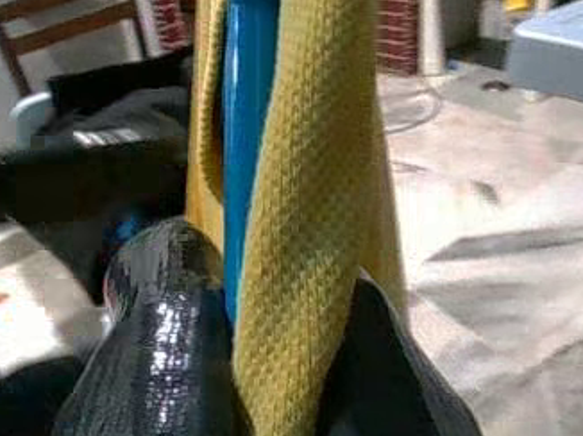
What's the camera's distance to point (x=312, y=372)? Give it in centimeters. Leave out the unit.
6.1
Range to point (x=272, y=163)? Give it in centimeters. Leave out the unit.
6.3
how far away is point (x=328, y=97) from point (x=321, y=367)
Give it in centimeters. Leave out the unit.
2.3
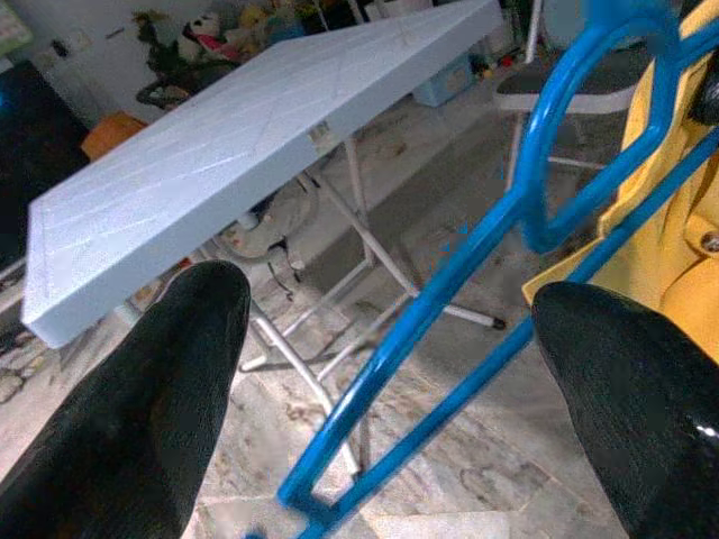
What's the camera's distance to point (x=167, y=390)? Give it in centimeters. Leave out the unit.
6.4
Range to point (x=243, y=101)? Give it in centimeters. Leave out the unit.
85.1
how far away is point (x=461, y=494) from point (x=354, y=183)
Give it in centimeters. Leave out the unit.
67.5
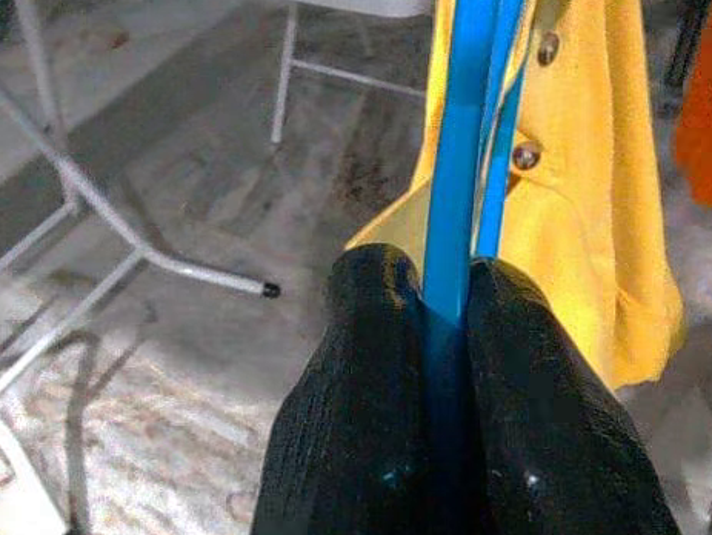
What's the camera's distance to point (x=231, y=255)? Give it in centimeters. Leave out the unit.
115.2
Range to point (x=691, y=237)? Give it in centimeters. Leave out the unit.
111.0
how far away is point (x=60, y=223) from point (x=46, y=309)
Give it in centimeters. Leave out the unit.
21.9
